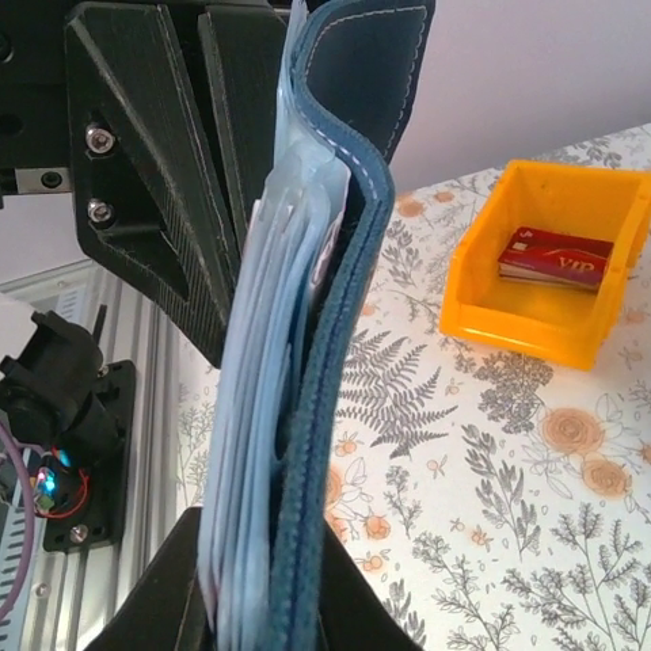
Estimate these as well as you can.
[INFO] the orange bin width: 123 mm
